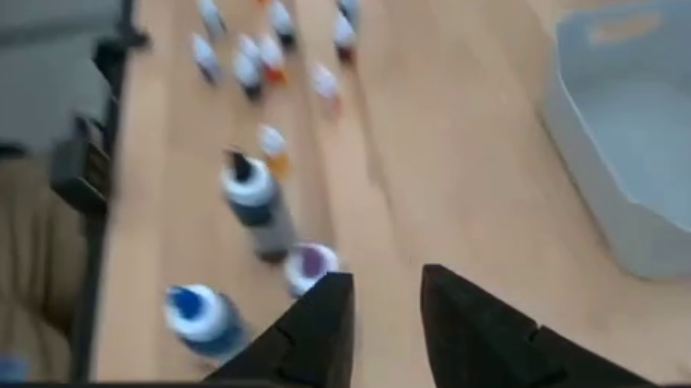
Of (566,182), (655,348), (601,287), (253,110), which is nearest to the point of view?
(655,348)

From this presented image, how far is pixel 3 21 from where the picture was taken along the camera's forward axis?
1.753 metres

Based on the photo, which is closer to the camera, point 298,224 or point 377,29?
point 298,224

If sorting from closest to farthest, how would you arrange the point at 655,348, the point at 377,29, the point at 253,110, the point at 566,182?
the point at 655,348 < the point at 566,182 < the point at 253,110 < the point at 377,29

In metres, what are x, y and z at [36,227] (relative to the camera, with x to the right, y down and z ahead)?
(-0.431, 0.047, 0.671)

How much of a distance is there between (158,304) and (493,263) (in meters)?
0.251

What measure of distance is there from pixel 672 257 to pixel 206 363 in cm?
31.5

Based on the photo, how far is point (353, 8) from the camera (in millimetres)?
498

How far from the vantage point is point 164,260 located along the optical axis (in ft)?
1.258

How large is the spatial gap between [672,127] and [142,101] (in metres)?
0.484

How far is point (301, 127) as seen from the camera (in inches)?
17.51

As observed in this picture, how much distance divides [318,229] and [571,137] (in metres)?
0.207

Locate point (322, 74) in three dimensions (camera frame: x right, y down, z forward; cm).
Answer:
(-2.0, -10.2, 41.8)

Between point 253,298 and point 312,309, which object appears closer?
point 312,309

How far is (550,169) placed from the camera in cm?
39.7

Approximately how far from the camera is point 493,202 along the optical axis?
0.385 metres

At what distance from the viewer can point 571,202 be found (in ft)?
1.243

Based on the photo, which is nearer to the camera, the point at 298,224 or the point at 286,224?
the point at 286,224

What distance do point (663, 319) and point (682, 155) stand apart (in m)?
0.147

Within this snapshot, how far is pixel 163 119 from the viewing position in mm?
467

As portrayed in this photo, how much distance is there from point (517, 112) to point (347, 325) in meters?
0.393

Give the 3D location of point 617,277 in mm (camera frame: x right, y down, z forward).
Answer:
(193, 59, 344)

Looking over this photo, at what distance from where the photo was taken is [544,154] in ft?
1.330
